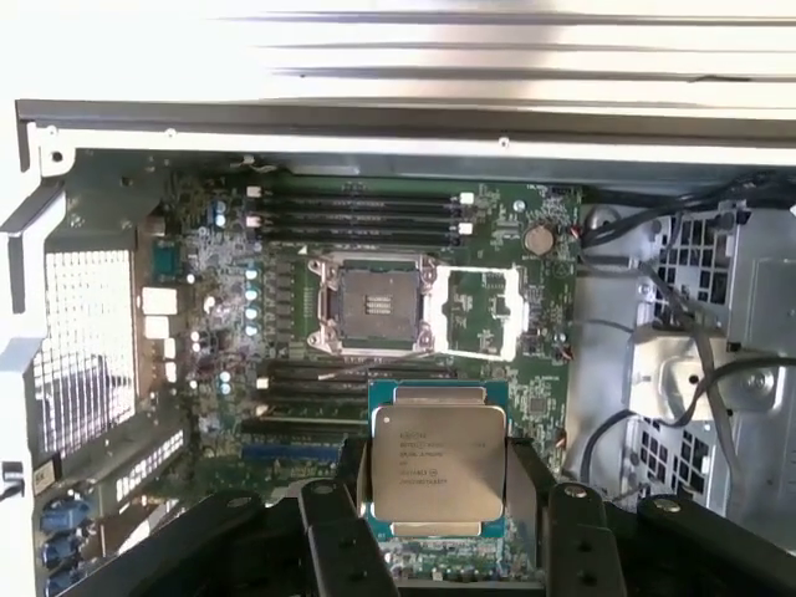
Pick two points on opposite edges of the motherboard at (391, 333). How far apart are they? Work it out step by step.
Actual span ~ 28.7 cm
Edge pixels: (180, 333), (570, 333)
Span in the image = 570 - 180 = 390 px
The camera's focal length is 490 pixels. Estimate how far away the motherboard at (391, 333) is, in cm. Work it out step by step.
Depth = focal length * actual span / span in the image = 490 * 28.7 / 390 = 36.1 cm
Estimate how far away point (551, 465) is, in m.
0.38
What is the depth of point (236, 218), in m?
0.35
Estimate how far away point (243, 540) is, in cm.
9.7
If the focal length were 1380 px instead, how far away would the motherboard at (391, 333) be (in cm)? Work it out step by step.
Depth = focal length * actual span / span in the image = 1380 * 28.7 / 390 = 101.6 cm
